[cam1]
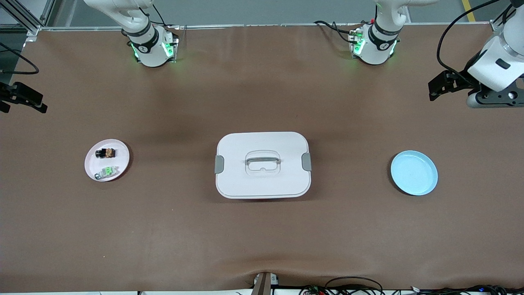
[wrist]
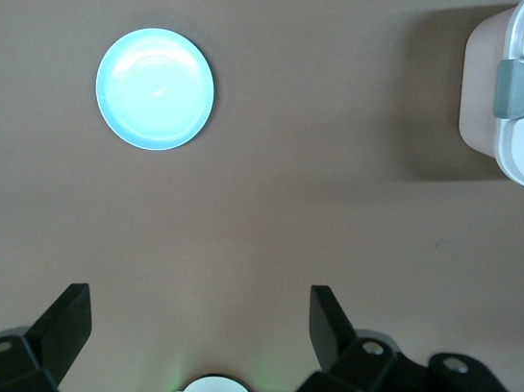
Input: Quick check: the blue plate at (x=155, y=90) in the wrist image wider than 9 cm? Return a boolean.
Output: True
